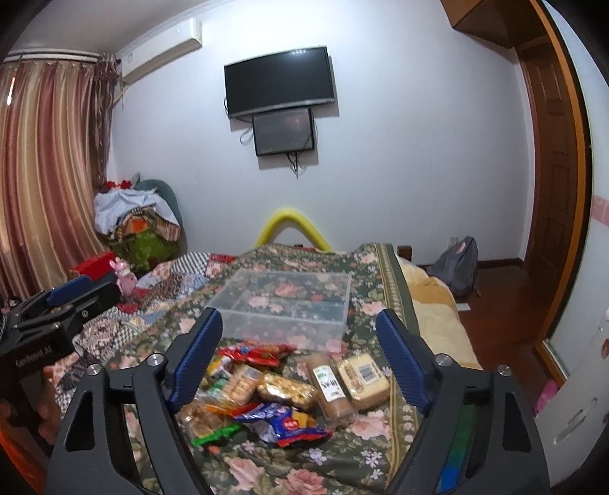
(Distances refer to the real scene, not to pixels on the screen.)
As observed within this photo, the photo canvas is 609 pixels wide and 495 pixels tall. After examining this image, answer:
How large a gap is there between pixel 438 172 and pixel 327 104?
2.923 ft

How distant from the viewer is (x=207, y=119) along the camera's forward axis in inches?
56.86

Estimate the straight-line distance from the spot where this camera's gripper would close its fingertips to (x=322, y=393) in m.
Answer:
0.202

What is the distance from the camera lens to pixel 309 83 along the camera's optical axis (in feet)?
3.971

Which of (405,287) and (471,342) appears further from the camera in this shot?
(471,342)

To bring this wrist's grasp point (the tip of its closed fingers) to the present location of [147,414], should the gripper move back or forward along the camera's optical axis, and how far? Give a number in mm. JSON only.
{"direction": "back", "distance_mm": 81}

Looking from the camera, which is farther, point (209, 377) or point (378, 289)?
point (378, 289)

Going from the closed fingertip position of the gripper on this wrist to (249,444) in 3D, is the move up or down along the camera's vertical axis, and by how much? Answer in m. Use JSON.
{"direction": "down", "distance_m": 0.194}

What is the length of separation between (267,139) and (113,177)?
161.7cm

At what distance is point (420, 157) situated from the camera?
1.350m

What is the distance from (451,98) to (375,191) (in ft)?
3.130

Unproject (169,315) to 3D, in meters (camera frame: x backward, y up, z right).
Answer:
(-0.605, -0.185, -0.377)

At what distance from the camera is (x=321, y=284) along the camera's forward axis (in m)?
0.497

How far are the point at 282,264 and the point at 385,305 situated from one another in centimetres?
35.8

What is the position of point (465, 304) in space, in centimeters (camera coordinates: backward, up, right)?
(-122.6, -33.4, 109.8)

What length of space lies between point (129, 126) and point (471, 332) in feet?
9.966

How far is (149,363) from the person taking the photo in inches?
2.75

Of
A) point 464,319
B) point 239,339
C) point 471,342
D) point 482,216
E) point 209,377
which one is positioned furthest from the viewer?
point 482,216

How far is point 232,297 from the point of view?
1.593 feet

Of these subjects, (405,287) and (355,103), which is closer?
(405,287)

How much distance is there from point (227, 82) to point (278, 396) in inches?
68.47

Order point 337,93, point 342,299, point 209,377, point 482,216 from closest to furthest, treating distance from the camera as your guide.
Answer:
point 209,377, point 342,299, point 337,93, point 482,216

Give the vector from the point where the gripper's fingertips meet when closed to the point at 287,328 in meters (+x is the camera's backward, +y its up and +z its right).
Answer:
(-0.240, -0.086, -0.017)

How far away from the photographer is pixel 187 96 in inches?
54.41

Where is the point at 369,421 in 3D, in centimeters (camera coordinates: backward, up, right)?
(-23.6, -21.8, 9.3)

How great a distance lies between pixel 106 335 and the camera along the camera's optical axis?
629 mm

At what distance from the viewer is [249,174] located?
1570 millimetres
